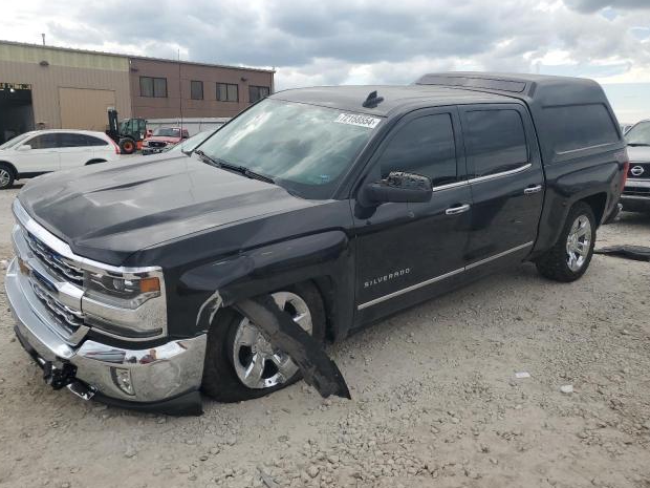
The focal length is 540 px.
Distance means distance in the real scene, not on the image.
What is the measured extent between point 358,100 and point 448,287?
155 cm

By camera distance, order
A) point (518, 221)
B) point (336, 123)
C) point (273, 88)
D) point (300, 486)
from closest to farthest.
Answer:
point (300, 486)
point (336, 123)
point (518, 221)
point (273, 88)

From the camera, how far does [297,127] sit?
155 inches

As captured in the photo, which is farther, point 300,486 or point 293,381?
point 293,381

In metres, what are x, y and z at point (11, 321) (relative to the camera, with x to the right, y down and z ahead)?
(-2.38, 0.59, 4.11)

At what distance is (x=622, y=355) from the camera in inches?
158

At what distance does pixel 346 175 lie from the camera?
335 cm

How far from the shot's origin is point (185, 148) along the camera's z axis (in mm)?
4688

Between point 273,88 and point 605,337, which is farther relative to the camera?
point 273,88

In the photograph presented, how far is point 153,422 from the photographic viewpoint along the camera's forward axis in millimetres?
2960

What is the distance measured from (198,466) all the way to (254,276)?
3.15 feet

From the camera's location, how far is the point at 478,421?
313 centimetres

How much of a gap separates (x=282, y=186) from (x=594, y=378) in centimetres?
245

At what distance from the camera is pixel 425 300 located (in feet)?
13.1

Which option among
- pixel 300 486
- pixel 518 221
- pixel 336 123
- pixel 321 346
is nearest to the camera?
pixel 300 486

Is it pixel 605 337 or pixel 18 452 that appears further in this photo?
pixel 605 337

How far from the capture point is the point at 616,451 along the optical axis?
289 centimetres

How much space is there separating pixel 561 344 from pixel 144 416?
3.05m

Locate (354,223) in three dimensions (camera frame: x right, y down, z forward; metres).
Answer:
(0.18, -0.13, 3.28)

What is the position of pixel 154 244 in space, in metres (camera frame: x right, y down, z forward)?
(-0.80, 0.00, 2.56)

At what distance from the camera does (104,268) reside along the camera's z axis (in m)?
2.53

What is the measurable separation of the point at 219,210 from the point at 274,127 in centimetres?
135

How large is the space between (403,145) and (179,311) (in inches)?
74.2
